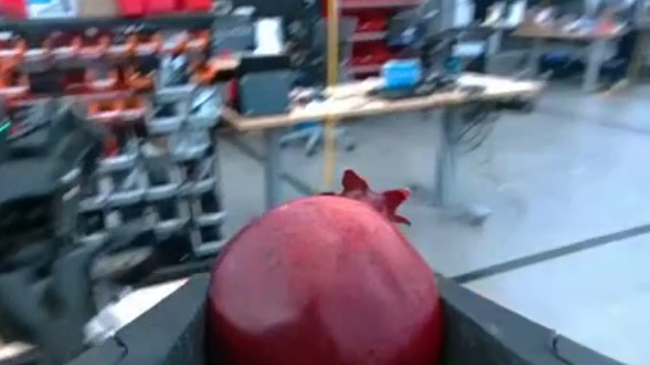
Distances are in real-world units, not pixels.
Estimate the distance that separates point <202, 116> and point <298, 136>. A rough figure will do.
2.6 m
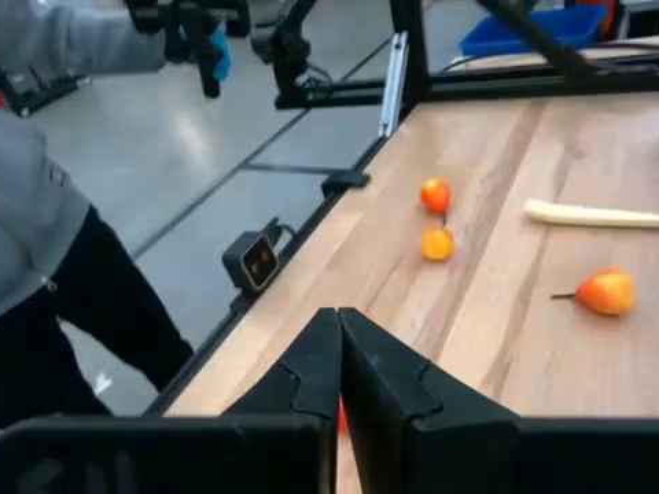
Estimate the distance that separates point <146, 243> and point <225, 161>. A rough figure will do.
0.8 m
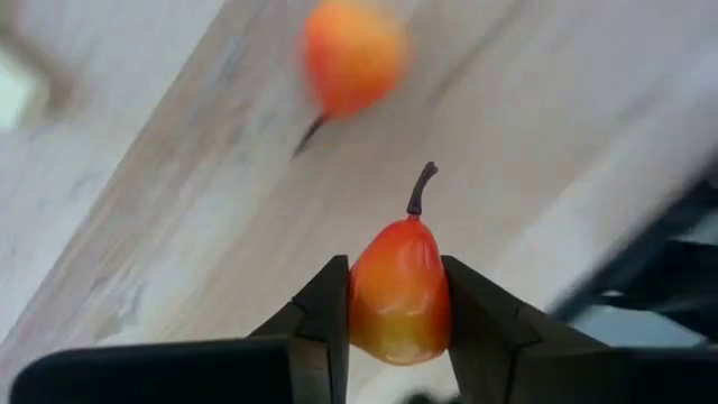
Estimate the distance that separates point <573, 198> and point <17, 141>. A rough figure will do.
0.2 m
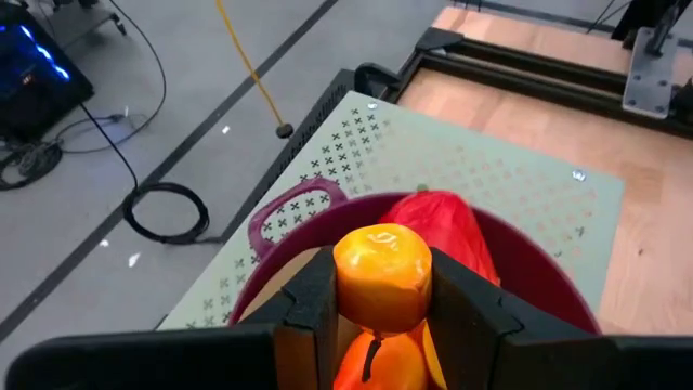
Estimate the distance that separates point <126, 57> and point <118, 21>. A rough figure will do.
0.3 m
